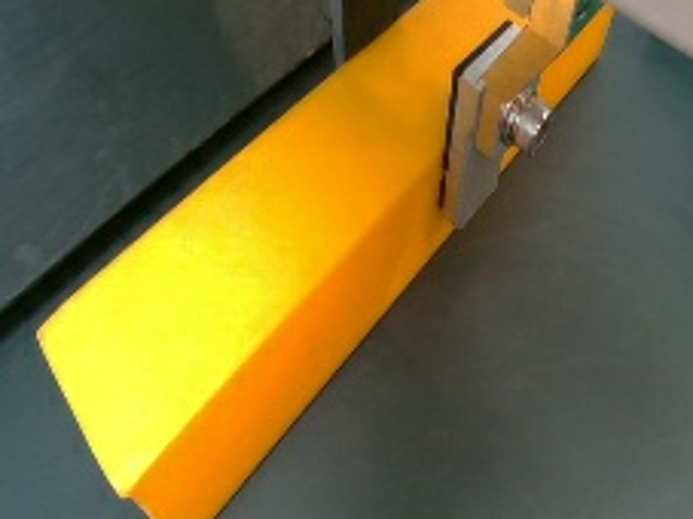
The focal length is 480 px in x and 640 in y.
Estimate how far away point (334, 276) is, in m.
0.108
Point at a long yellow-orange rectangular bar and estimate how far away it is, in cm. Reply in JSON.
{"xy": [190, 355], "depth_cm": 9.5}
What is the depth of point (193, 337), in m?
0.096
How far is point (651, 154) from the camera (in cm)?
17.3
